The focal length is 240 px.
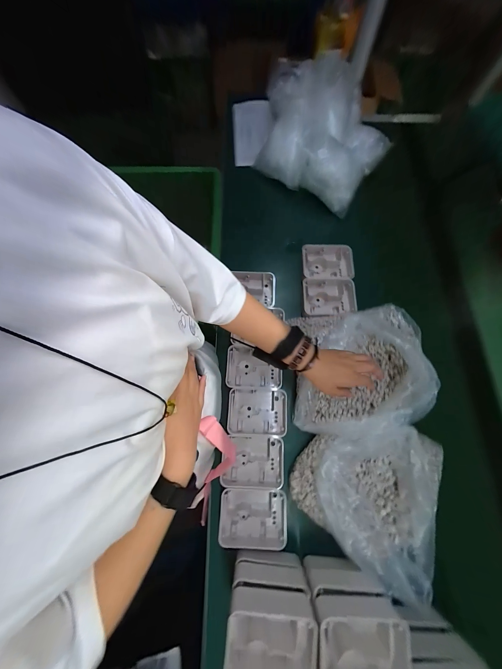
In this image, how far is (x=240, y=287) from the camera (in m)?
0.355

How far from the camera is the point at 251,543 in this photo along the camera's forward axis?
45.5 cm

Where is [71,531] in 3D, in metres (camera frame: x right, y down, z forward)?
(-0.119, 0.131, 0.156)

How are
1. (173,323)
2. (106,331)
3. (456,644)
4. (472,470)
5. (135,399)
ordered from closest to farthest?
(106,331)
(135,399)
(173,323)
(456,644)
(472,470)

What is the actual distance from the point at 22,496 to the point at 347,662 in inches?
21.66

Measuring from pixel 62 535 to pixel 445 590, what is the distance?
3.334ft

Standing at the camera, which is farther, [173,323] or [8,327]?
[173,323]

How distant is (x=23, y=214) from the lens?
0.127 m

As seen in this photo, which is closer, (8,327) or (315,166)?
(8,327)

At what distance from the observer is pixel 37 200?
132 mm

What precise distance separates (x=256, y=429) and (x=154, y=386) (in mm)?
382

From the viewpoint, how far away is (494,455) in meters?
0.691

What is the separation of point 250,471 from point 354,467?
0.705ft

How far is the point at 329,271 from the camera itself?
2.134ft

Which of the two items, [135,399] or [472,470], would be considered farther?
[472,470]

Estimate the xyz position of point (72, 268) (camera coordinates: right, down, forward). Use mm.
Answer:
(-110, -41, 146)

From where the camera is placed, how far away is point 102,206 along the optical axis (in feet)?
0.530

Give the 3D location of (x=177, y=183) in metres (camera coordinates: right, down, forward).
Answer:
(-0.220, -0.452, 0.707)

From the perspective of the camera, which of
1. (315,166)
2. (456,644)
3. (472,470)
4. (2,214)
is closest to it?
(2,214)

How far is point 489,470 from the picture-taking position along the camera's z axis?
2.274 ft

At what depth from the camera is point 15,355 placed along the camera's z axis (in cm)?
12.7

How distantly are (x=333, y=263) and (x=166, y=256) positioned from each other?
0.523 meters

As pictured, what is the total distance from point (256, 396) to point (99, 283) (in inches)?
17.90
